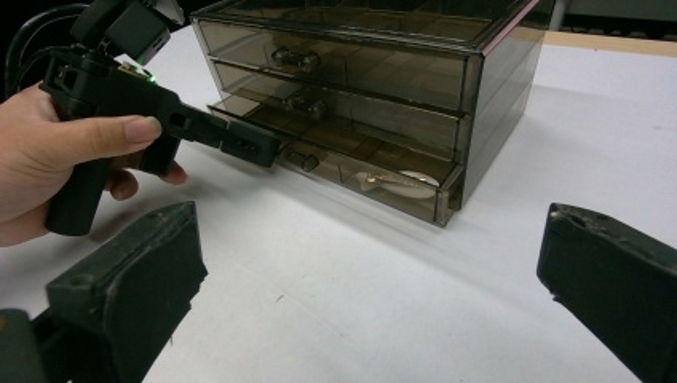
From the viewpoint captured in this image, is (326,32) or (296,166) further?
(296,166)

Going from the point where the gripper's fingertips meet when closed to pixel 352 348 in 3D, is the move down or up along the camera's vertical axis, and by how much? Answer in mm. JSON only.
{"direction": "down", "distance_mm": 71}

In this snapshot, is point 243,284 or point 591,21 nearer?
point 243,284

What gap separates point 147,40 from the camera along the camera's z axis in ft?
0.661

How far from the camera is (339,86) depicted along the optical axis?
0.716ft

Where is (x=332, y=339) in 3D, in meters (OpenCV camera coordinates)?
(-0.003, 0.075, 0.174)

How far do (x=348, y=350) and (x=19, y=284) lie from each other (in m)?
0.226

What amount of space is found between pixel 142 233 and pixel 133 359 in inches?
0.93

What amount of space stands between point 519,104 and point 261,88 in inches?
7.79

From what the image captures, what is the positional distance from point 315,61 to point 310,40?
12 mm

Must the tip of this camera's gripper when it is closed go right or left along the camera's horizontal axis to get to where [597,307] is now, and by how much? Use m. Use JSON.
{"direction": "right", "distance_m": 0.046}

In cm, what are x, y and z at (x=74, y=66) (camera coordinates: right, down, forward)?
(-13.9, -6.6, 18.1)

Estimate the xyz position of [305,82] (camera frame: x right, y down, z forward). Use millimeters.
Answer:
(-22, -74, 235)

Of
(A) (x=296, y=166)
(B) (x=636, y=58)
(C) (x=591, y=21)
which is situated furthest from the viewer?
(C) (x=591, y=21)

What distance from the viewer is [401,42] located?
6.88 inches

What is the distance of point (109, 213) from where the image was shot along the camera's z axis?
0.888ft

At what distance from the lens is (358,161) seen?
22.9 centimetres

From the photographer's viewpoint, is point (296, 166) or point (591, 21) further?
point (591, 21)

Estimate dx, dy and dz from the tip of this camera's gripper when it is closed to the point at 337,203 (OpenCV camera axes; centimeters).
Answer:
(-0.9, 0.2, 13.1)

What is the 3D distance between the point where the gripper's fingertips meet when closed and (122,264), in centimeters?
7.0

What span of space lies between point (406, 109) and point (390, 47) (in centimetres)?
3.5

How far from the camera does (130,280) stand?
0.203 ft

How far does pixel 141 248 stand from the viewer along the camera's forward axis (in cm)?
6.7

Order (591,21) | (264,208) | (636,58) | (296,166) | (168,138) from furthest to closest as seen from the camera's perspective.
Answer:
(591,21) → (636,58) → (296,166) → (264,208) → (168,138)

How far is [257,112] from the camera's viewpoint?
29.5cm

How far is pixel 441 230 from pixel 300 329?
102 millimetres

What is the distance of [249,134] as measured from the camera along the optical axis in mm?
244
